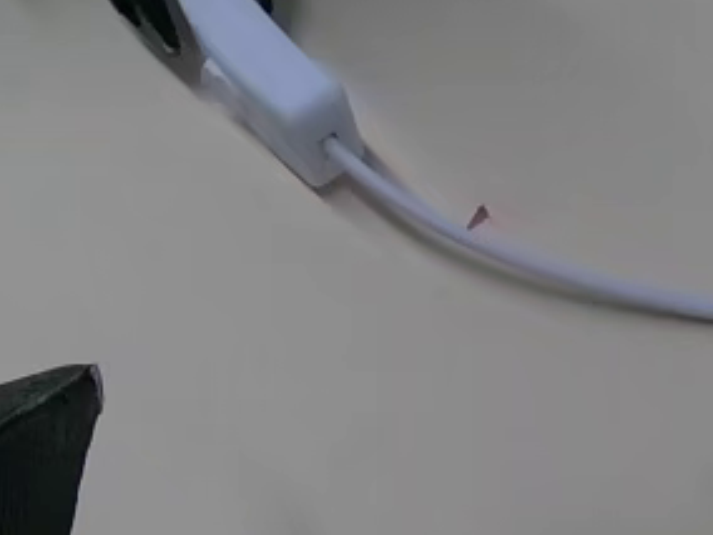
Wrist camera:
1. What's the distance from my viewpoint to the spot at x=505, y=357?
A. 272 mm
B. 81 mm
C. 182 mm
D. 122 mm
C. 182 mm
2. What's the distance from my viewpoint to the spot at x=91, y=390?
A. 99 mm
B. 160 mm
A. 99 mm
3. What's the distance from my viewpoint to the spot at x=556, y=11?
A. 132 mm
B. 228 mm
B. 228 mm
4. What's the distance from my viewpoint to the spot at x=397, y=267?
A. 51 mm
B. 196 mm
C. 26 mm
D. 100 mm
B. 196 mm
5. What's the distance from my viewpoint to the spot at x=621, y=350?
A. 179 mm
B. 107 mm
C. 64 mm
A. 179 mm
